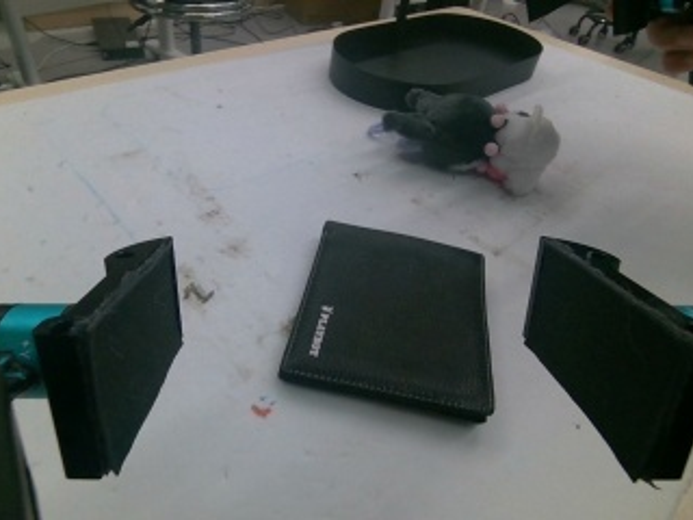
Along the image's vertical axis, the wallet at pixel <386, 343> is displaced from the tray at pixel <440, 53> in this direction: down.
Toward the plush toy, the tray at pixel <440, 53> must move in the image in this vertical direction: down.
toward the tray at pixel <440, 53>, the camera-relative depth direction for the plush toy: farther
